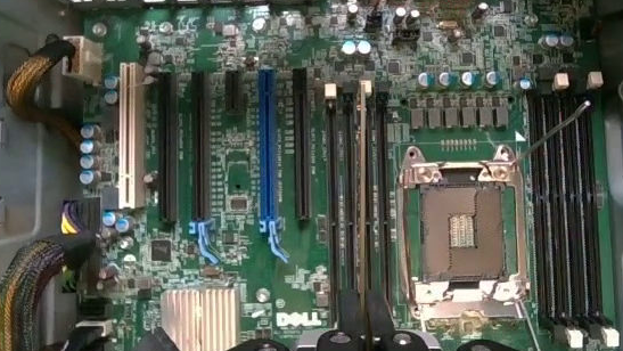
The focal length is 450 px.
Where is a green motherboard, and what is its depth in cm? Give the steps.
Position in the image: (457, 81)
Endpoints: (102, 208), (605, 177)
Size in the image = sqrt((605 - 102)^2 + (208 - 177)^2) = 504 px
Physical size ≈ 30.8 cm
Depth = focal length * physical size / size in the image = 450 * 30.8 / 504 = 27.5 cm
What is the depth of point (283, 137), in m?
0.28
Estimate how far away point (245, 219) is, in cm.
27.4
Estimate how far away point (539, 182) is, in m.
0.27
